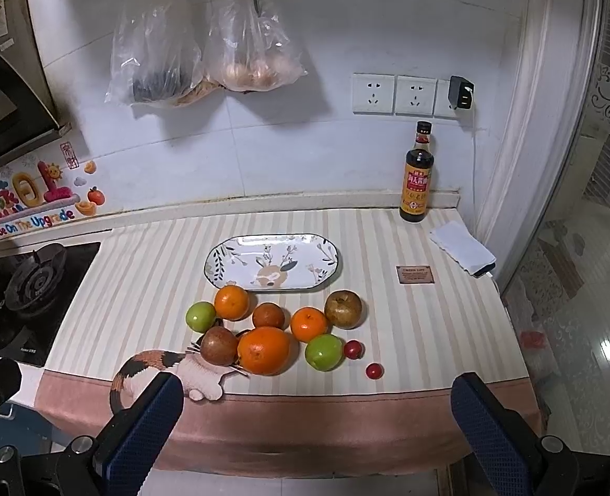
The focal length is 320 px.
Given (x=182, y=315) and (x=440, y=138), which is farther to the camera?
(x=440, y=138)

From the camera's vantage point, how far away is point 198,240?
2.490 feet

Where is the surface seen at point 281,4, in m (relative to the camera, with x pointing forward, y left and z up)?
(0.481, 0.049, 0.461)

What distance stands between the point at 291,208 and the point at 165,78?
1.452 feet

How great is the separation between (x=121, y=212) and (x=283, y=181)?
47.9 centimetres

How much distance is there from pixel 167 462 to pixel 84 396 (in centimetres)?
21.5

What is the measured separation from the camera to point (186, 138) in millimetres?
684

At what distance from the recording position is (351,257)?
67.9 cm

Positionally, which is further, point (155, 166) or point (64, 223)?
point (64, 223)

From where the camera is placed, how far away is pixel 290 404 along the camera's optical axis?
45.6 cm

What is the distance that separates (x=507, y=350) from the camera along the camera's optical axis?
19.05 inches

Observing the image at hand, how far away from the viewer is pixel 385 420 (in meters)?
0.424

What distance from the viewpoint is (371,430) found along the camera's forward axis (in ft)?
1.361

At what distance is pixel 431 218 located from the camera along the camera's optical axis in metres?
0.760

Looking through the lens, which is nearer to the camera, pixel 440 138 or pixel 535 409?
pixel 535 409

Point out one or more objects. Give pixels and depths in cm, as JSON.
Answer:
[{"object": "striped mat", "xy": [137, 288], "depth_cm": 65.9}, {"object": "plate", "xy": [236, 251], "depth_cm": 70.1}]

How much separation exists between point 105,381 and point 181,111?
57.8 cm

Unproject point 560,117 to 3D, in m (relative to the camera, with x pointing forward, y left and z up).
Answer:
(0.443, -0.487, 0.271)
